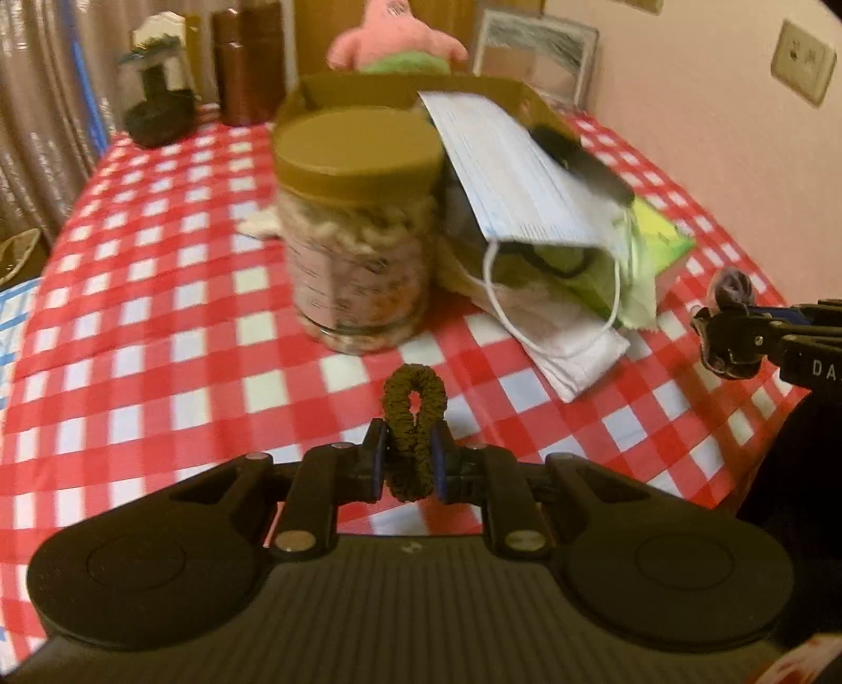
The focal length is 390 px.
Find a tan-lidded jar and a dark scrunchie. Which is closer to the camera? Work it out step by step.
Tan-lidded jar: pixel (358, 172), depth ≈ 16.9 cm
Dark scrunchie: pixel (408, 461), depth ≈ 13.3 cm
Compare the depths: 13.3 < 16.9
Answer: dark scrunchie
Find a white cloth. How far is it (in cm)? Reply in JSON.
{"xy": [557, 321], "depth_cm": 24.3}
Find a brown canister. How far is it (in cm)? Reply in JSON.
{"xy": [247, 36], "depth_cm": 39.0}
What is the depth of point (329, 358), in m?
0.262
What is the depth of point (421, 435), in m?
0.135
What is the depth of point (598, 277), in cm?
21.5
